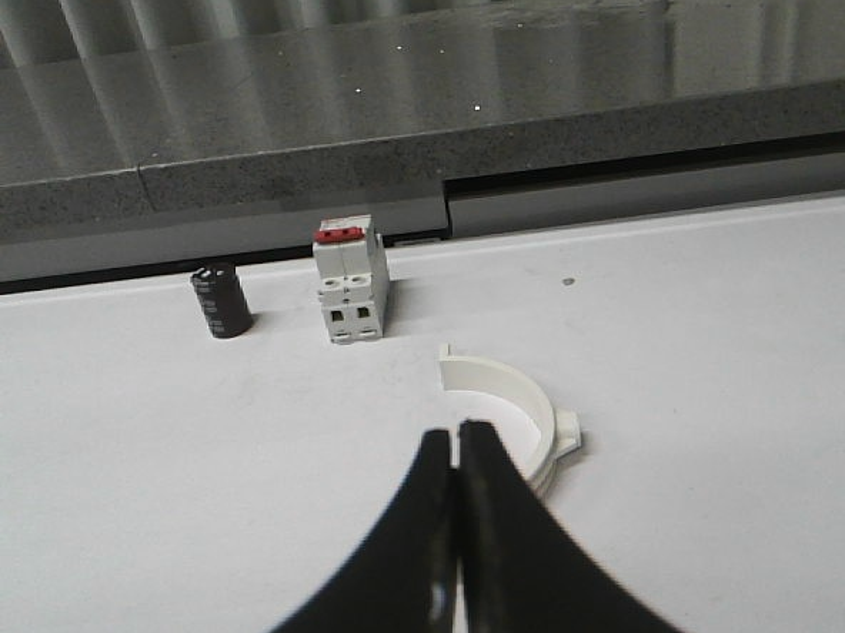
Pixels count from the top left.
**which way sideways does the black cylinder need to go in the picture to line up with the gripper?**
Right.

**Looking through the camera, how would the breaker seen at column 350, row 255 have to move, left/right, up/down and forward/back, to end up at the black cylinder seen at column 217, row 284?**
9.3 centimetres left; 1.8 centimetres down; 2.3 centimetres forward.

